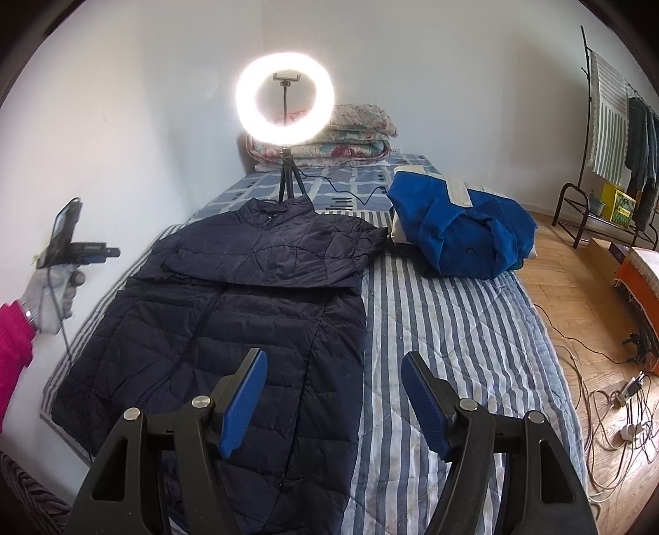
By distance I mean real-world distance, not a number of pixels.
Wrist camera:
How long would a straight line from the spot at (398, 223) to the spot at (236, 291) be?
About 33.1 cm

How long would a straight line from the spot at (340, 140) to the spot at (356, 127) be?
About 10.4 cm

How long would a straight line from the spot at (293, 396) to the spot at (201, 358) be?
About 16.1 cm

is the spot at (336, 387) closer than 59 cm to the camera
Yes

